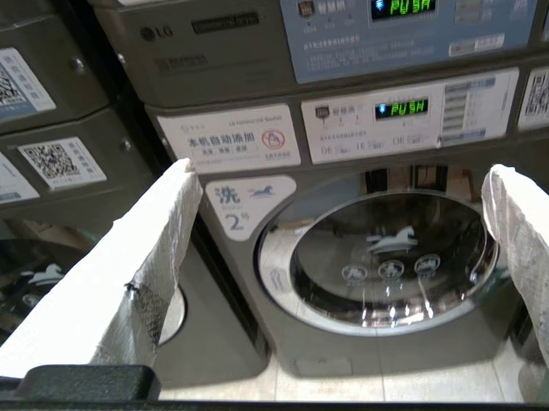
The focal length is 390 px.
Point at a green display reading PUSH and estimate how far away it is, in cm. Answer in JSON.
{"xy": [410, 3], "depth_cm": 42.7}
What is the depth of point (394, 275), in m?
0.82
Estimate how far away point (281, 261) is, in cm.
77.2
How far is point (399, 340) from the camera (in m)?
1.01
